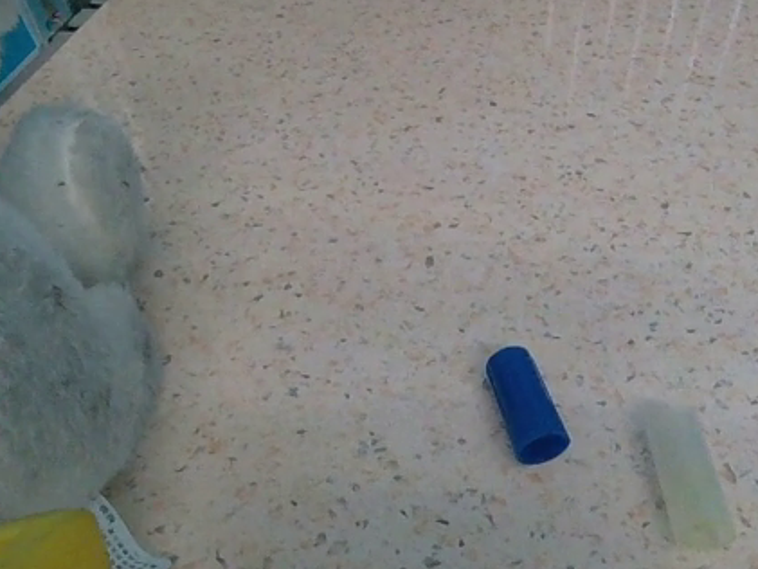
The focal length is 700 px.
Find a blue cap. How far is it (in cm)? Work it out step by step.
Location: (539, 438)
Opposite edges: (503, 350), (547, 459)
Size in the image = √((547 - 503)² + (459 - 350)²) = 118 px
Actual size ≈ 3.4 cm
Depth = focal length · actual size / size in the image = 700 · 3.4 / 118 = 20.2 cm
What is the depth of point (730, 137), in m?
0.300
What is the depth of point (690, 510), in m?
0.189
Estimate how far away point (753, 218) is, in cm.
26.5
